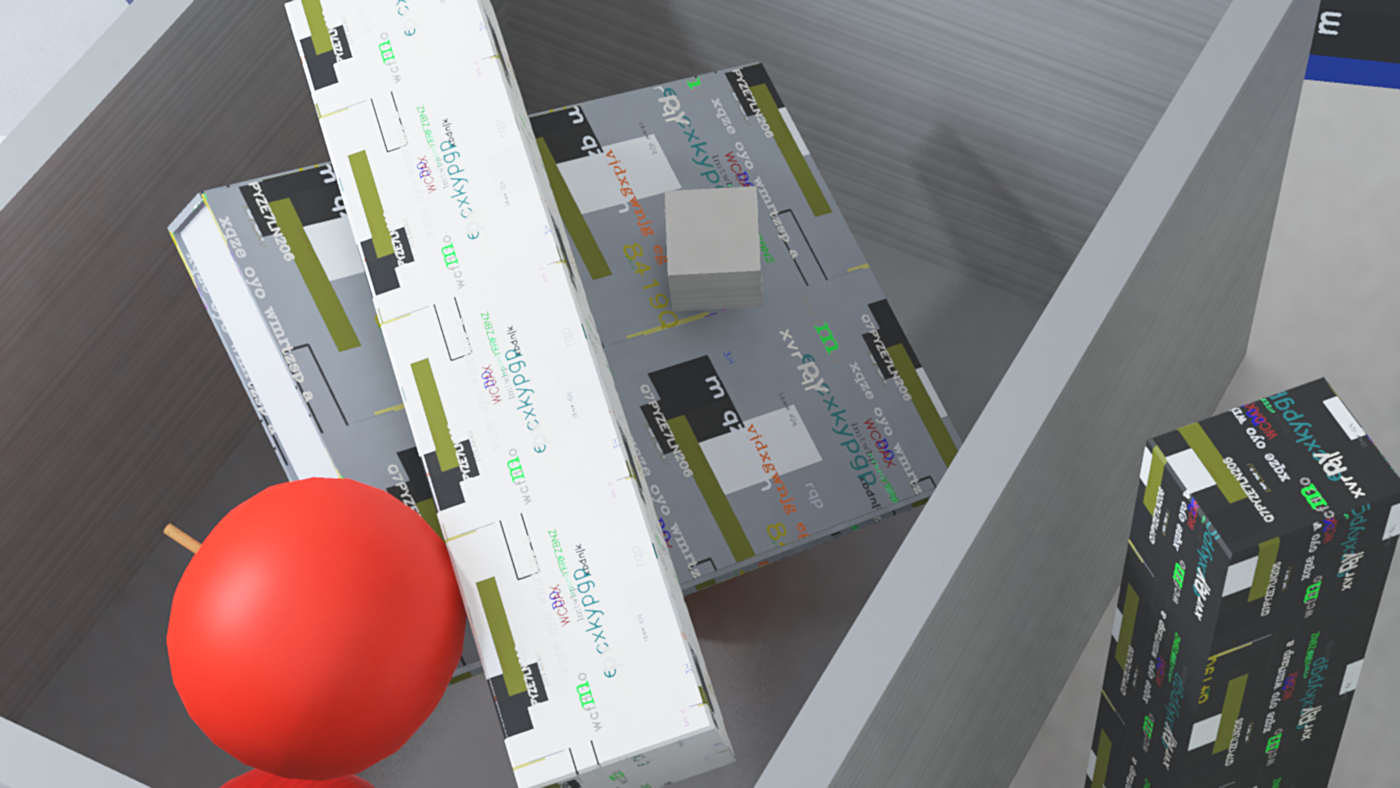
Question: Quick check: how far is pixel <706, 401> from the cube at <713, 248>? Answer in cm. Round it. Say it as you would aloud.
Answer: Four centimetres

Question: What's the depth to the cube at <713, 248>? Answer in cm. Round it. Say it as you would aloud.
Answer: Eighty-one centimetres

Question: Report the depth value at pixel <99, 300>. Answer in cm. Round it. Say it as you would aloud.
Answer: Eighty-two centimetres

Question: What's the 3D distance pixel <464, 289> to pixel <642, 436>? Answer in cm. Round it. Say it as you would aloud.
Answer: Nine centimetres

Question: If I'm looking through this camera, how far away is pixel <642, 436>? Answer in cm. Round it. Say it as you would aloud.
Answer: Eighty centimetres

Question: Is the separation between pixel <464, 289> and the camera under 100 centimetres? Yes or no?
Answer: Yes

